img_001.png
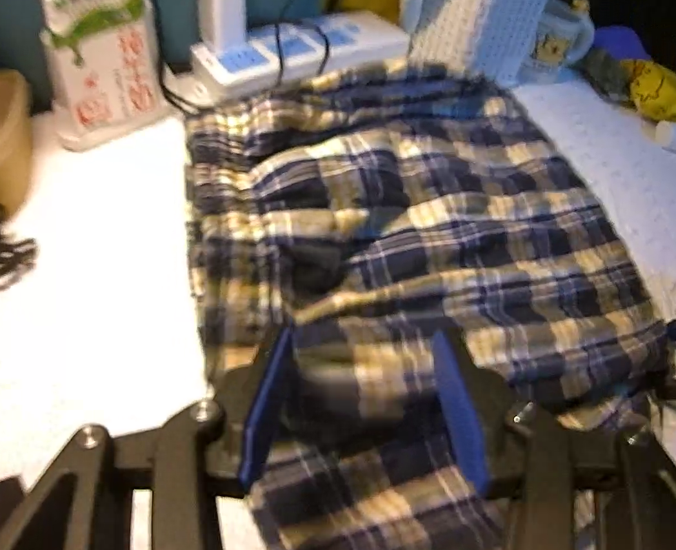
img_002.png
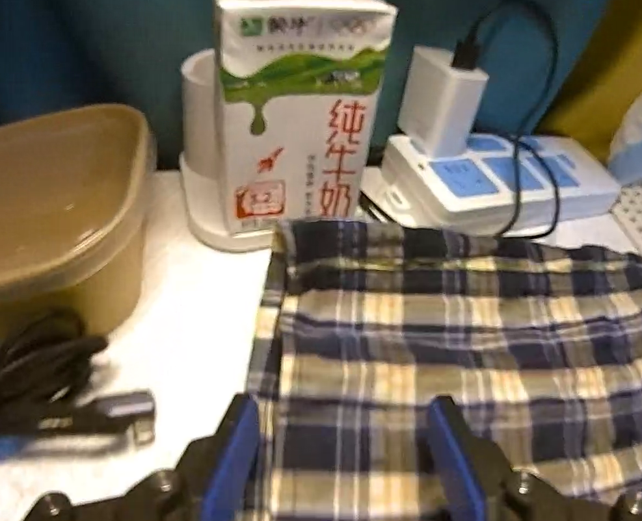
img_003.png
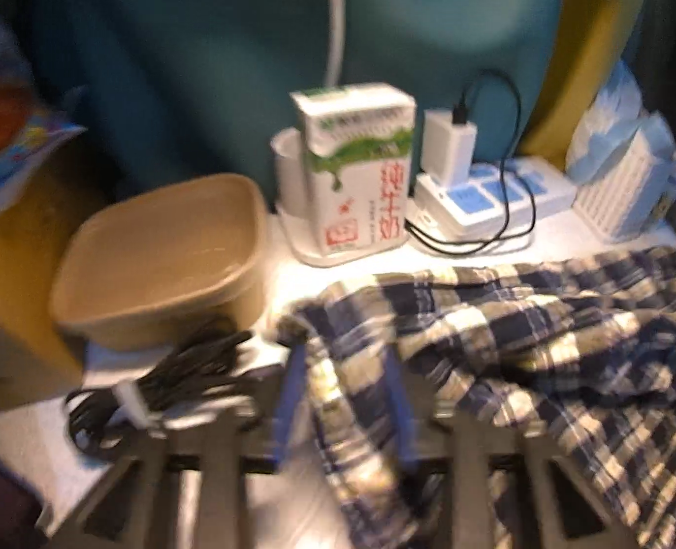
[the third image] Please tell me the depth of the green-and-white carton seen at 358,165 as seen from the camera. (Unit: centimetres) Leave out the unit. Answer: 17.0
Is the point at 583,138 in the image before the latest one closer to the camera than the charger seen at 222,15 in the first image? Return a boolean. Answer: false
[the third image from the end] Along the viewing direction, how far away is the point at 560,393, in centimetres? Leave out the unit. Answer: 16.1
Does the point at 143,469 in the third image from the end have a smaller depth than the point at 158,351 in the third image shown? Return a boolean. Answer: true
